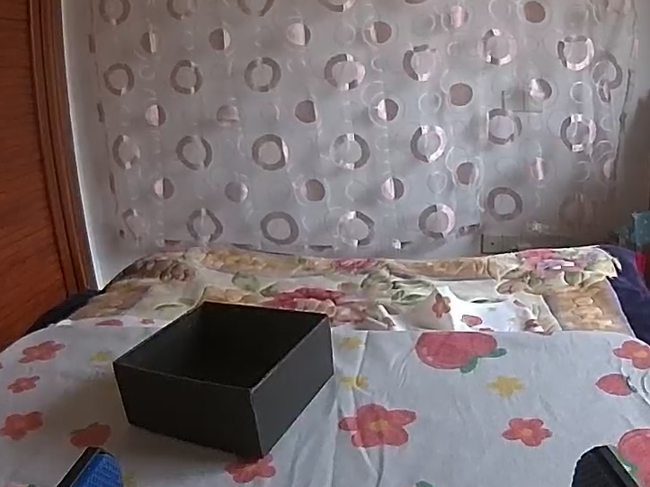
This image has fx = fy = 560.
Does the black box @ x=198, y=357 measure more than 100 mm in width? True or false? true
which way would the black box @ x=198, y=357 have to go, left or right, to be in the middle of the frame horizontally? right
